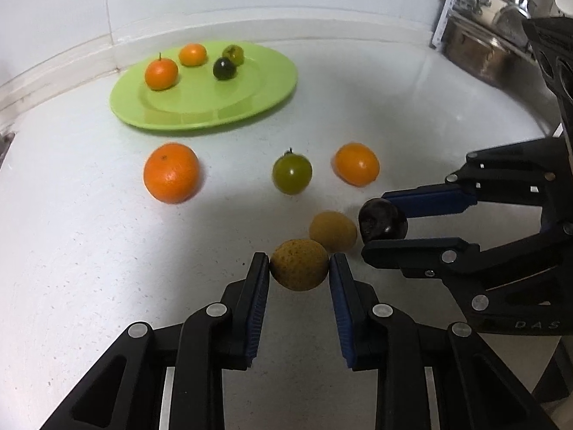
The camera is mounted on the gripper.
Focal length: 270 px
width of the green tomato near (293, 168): 2.9 cm.
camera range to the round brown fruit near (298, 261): 11.5 cm.
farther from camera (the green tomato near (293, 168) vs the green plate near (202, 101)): The green plate.
